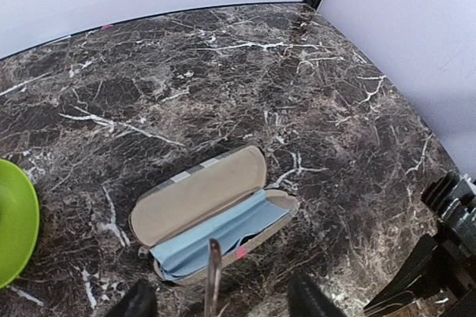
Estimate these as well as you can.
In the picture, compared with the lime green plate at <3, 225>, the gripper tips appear lower.
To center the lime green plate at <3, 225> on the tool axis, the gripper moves 0.231m to the left and 0.078m down.
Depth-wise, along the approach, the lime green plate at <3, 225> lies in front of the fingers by 0.101m.
